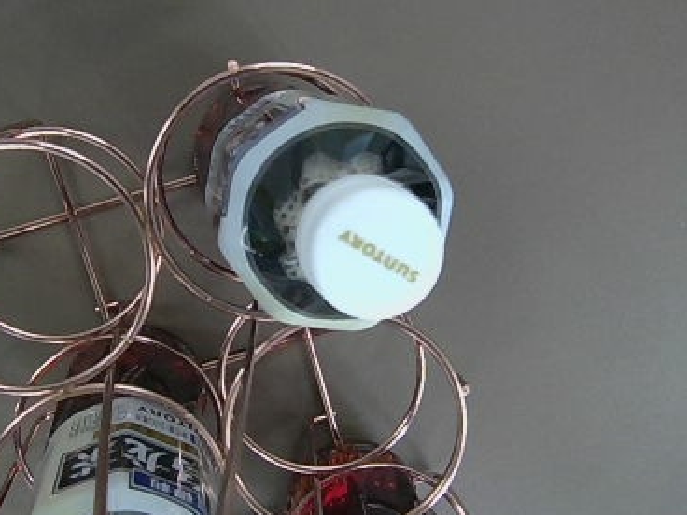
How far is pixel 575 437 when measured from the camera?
17.88 inches

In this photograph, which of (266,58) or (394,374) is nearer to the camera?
(266,58)

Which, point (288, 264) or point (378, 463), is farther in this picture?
point (378, 463)

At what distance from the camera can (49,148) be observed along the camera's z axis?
353mm

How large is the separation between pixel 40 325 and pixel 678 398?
1.051ft

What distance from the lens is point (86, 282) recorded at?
397 mm

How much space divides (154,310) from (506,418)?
0.605 ft

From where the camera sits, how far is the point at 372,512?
1.229 feet

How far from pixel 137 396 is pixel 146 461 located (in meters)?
0.050

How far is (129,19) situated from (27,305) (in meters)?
0.139

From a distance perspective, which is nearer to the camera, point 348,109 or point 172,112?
point 348,109

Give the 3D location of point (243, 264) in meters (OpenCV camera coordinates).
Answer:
(-0.028, 0.002, 0.244)

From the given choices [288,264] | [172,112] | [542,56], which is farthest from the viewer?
[542,56]

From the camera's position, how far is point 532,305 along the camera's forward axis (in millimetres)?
436

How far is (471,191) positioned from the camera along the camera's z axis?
1.374ft

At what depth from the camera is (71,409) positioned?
1.092 feet

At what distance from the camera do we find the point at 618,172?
0.429 meters

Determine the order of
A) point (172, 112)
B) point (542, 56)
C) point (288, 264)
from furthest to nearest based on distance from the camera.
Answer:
1. point (542, 56)
2. point (172, 112)
3. point (288, 264)

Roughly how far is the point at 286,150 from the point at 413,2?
187mm

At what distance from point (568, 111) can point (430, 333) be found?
12.4cm

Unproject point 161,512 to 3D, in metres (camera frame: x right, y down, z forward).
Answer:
(-0.053, 0.074, 0.250)

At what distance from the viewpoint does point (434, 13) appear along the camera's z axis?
0.399 meters

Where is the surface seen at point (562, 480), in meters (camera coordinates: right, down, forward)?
(0.112, 0.114, 0.458)
